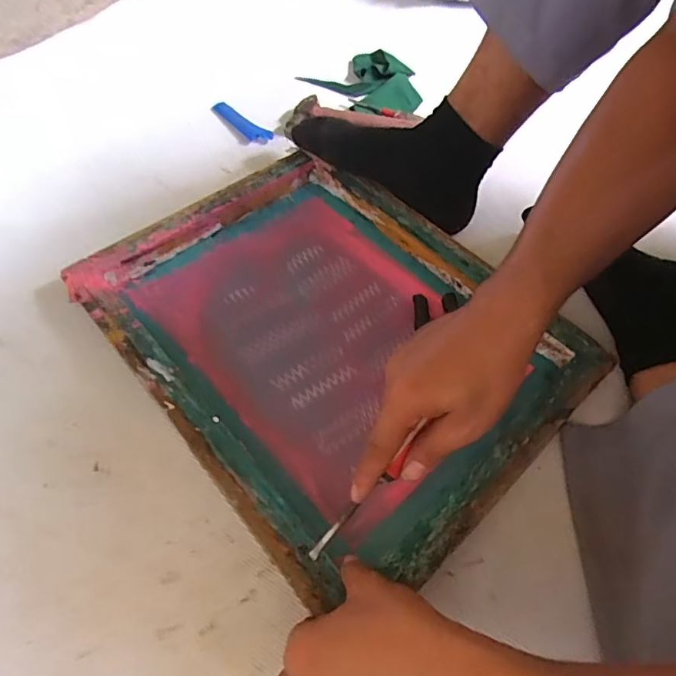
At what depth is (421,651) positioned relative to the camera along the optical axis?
0.929 feet

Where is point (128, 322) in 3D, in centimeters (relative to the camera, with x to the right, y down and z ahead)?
(-20.3, -1.6, 49.3)

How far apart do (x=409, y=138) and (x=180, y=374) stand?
358mm

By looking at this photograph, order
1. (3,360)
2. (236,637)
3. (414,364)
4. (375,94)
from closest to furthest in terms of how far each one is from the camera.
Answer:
1. (414,364)
2. (236,637)
3. (3,360)
4. (375,94)

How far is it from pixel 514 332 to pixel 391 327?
0.21 meters

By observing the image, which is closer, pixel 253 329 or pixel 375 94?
pixel 253 329

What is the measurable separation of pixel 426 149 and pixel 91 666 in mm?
559

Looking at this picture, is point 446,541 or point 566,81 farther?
point 566,81

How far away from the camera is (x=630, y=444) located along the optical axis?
45.0 centimetres

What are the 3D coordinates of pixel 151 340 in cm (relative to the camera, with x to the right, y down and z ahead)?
(-17.7, 0.1, 48.2)

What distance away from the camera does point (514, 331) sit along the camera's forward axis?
331 mm

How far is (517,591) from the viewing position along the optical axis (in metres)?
0.41

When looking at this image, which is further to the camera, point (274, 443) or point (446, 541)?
point (274, 443)

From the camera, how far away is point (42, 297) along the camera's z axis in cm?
54.4

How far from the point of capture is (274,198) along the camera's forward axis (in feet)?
2.08

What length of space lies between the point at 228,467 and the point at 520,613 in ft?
0.84

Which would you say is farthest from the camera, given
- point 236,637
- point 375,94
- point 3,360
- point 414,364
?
point 375,94

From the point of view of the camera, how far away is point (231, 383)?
1.640 ft

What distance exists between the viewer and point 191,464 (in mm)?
461

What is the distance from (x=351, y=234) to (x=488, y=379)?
324 mm

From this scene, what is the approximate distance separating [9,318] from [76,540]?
247 mm

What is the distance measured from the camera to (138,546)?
0.43 meters

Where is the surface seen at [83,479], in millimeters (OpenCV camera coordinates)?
(-221, 121, 450)
